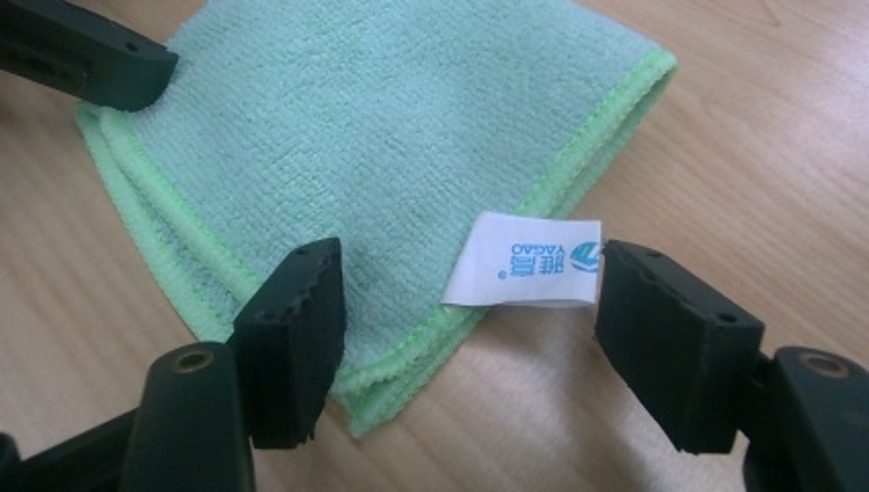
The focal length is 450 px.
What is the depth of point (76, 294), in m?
0.117
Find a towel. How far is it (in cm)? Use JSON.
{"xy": [357, 121], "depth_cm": 12.1}
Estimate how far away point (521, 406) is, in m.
0.101
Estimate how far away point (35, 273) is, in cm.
12.0
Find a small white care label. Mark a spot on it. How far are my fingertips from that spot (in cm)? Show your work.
Where the fingertips would meet: pixel (468, 280), depth ≈ 11.2 cm
Small white care label: pixel (529, 261), depth ≈ 9.1 cm
Forward = object depth - fingertip depth = 9.1 - 11.2 = -2.1 cm
Right of the fingertips ≈ 1.1 cm
Down from the fingertips ≈ -0.5 cm
Total distance = √(forward² + right² + down²) = √((-2.1)² + 1.1² + (-0.5)²) = 2.4 cm
